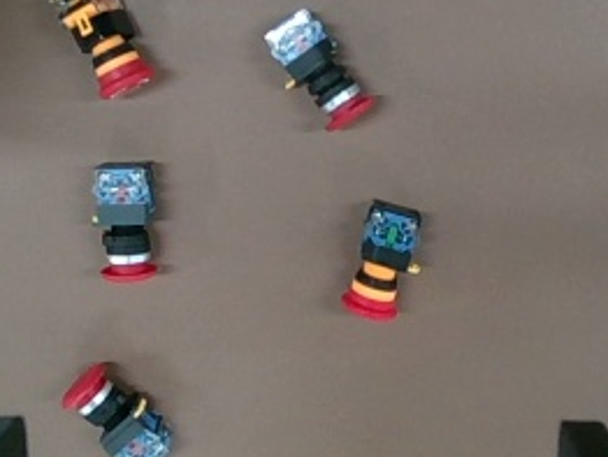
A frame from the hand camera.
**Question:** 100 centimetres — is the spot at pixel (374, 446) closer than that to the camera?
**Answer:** Yes.

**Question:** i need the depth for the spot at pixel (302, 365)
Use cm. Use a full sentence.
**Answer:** Relative to the camera, the spot at pixel (302, 365) sits at a depth of 65.6 centimetres.

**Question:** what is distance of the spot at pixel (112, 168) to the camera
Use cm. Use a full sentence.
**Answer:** From the viewpoint of this photo, the spot at pixel (112, 168) is 59.8 centimetres away.

